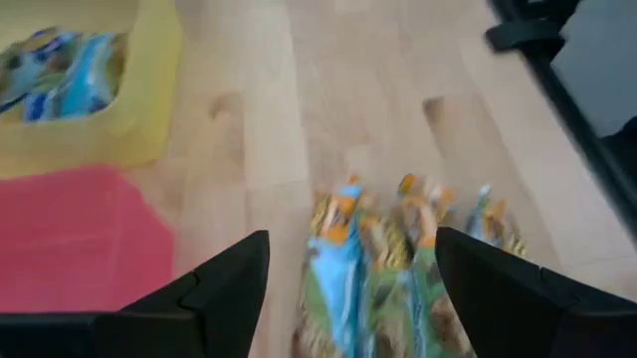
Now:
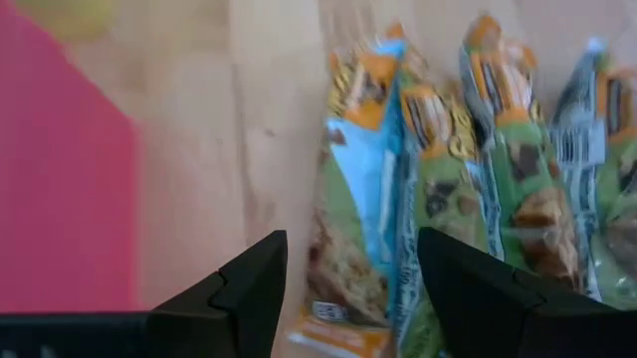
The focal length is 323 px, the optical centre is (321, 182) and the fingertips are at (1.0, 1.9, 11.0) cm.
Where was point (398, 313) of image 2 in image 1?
out of view
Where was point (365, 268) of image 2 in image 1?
[331, 348]
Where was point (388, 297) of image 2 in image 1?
out of view
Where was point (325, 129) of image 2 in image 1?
[307, 246]
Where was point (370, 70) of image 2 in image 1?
[339, 204]
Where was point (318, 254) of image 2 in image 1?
[299, 336]
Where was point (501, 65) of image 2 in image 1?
[420, 206]
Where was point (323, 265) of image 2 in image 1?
[300, 345]
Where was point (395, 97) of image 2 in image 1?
[355, 224]
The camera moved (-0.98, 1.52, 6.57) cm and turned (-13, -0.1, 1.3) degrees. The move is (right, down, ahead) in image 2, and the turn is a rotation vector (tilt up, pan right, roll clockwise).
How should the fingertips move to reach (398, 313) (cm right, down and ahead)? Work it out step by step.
Same point in image 1: out of view, so can't triangulate
Depth by eye ≈ 10.5 cm
Right of the camera = (x - centre x) * depth / focal length = (398 - 321) * 10.5 / 323 = 2.5 cm
Down from the camera = (y - centre y) * depth / focal length = (313 - 182) * 10.5 / 323 = 4.3 cm
Offset = (right, down, depth) - fingertips = (2.5, 4.3, 10.5) - (1.0, 1.9, 11.0) = (1.5, 2.4, -0.5) cm
Between the fingers? no
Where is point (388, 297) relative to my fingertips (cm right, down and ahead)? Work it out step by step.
Same point in image 1: out of view, so can't triangulate
Depth by eye ≈ 10.7 cm
Right of the camera = (x - centre x) * depth / focal length = (388 - 321) * 10.7 / 323 = 2.2 cm
Down from the camera = (y - centre y) * depth / focal length = (297 - 182) * 10.7 / 323 = 3.8 cm
Offset = (right, down, depth) - fingertips = (2.2, 3.8, 10.7) - (1.0, 1.9, 11.0) = (1.2, 1.9, -0.3) cm
Between the fingers? maybe
